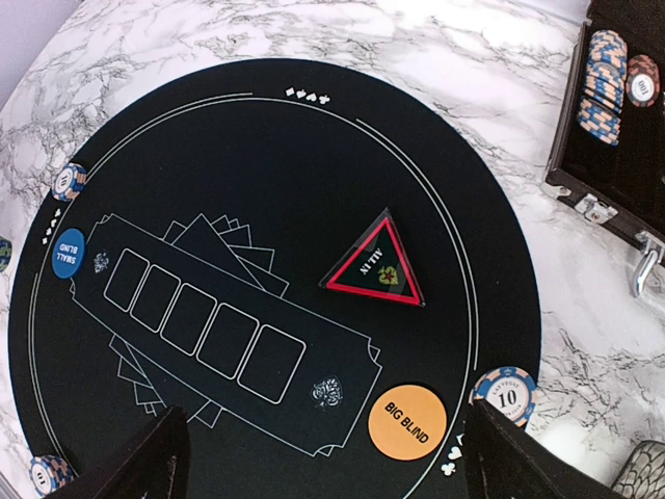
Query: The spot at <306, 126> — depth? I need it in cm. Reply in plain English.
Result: 27.6 centimeters from the camera.
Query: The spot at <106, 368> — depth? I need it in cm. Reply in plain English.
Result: 24.3 centimeters from the camera.
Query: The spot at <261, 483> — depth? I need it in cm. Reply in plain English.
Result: 20.3 centimeters from the camera.
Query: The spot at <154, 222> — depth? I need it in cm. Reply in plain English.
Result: 27.3 centimeters from the camera.
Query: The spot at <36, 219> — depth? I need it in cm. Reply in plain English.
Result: 30.6 centimeters from the camera.
